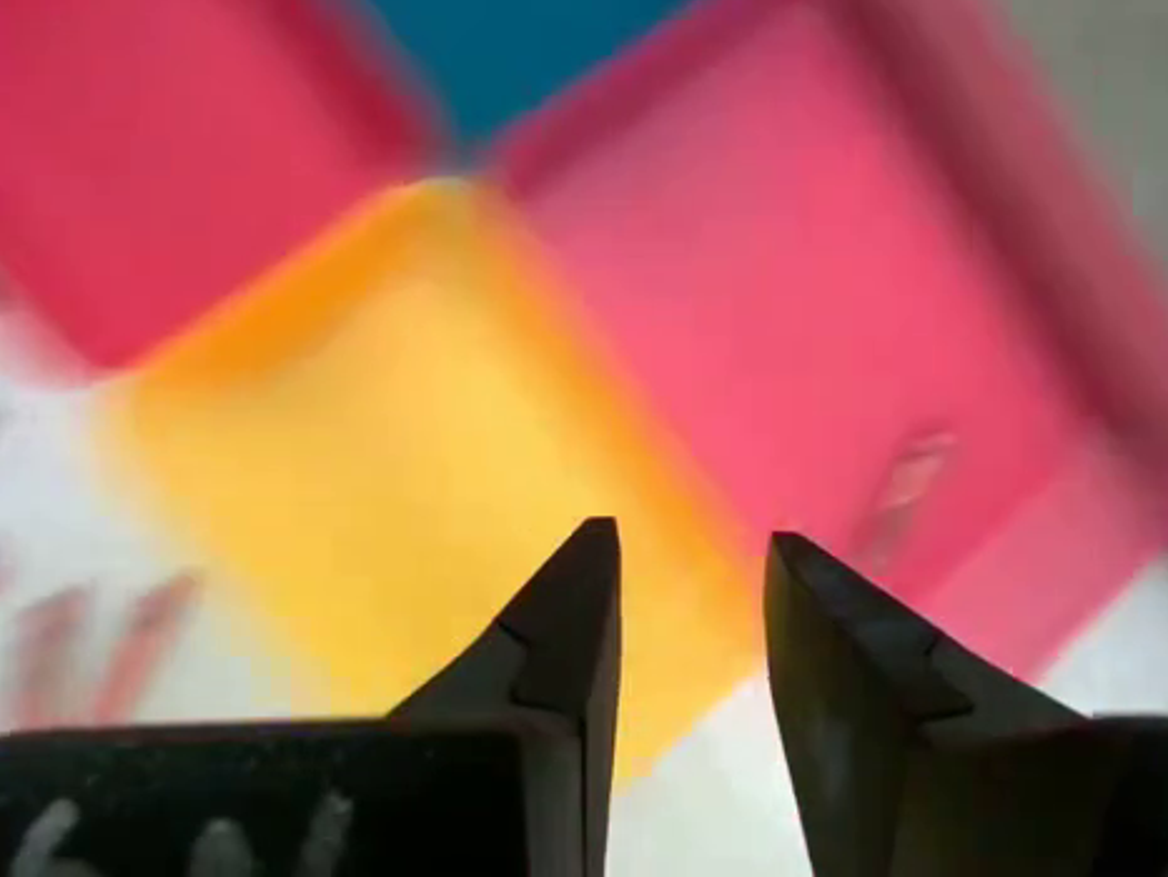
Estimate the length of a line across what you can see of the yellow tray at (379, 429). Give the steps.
True size: about 16.0 cm
Opposite edges: (281, 648), (630, 394)
Size in the image = sqrt((630 - 281)^2 + (648 - 394)^2) = 432 px
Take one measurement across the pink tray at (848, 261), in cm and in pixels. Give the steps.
True size: about 17.8 cm
Opposite edges: (695, 453), (1085, 183)
Size in the image = sqrt((1085 - 695)^2 + (453 - 183)^2) = 474 px
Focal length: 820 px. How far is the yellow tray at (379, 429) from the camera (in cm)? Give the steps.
Depth = focal length * true size / size in the image = 820 * 16.0 / 432 = 30.4 cm
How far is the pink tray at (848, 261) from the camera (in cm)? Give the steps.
Depth = focal length * true size / size in the image = 820 * 17.8 / 474 = 30.8 cm
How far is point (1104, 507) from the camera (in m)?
0.324
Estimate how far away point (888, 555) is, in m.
0.332
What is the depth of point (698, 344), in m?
0.323
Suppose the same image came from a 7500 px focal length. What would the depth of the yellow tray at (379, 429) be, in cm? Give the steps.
Depth = focal length * true size / size in the image = 7500 * 16.0 / 432 = 277.8 cm
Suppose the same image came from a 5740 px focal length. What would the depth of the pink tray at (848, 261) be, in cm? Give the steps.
Depth = focal length * true size / size in the image = 5740 * 17.8 / 474 = 215.6 cm
